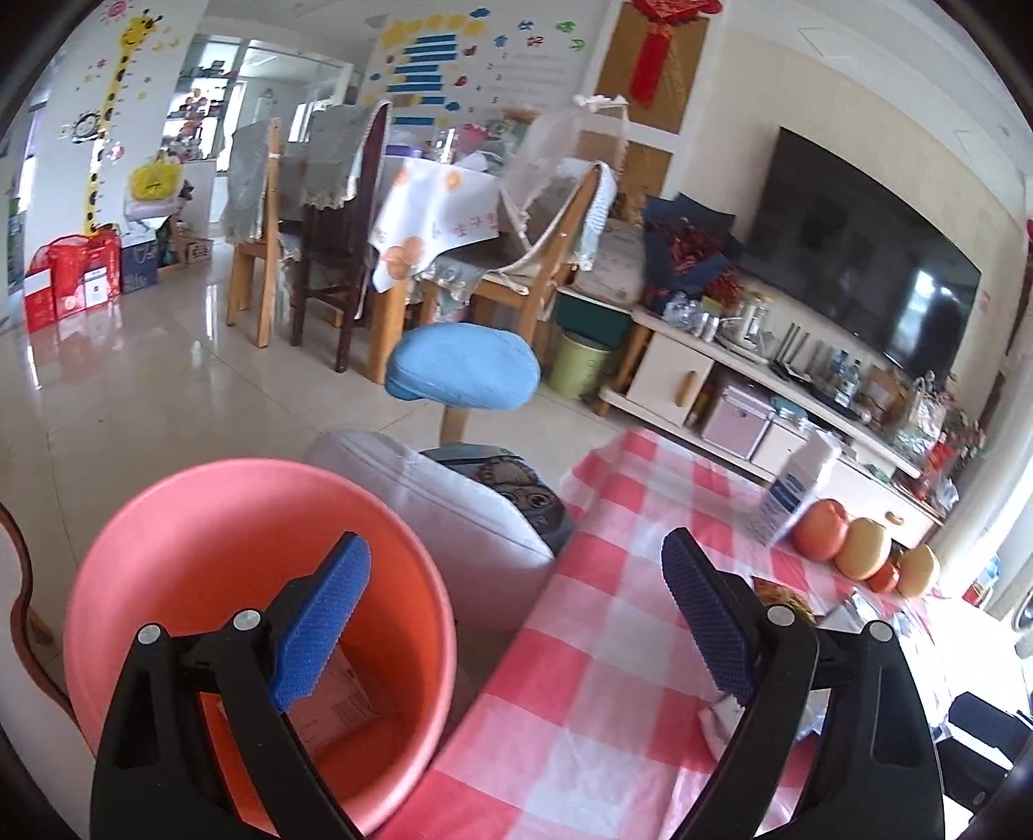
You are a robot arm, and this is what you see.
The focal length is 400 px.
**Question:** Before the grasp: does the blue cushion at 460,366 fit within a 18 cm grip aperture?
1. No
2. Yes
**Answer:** 2

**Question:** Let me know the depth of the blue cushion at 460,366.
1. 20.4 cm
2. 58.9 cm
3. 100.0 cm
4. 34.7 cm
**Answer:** 2

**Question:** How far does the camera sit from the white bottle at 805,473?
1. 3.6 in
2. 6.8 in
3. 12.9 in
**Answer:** 3

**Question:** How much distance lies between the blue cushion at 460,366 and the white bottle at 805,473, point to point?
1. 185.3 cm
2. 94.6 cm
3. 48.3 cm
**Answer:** 3

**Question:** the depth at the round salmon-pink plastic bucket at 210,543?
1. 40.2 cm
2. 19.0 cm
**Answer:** 2

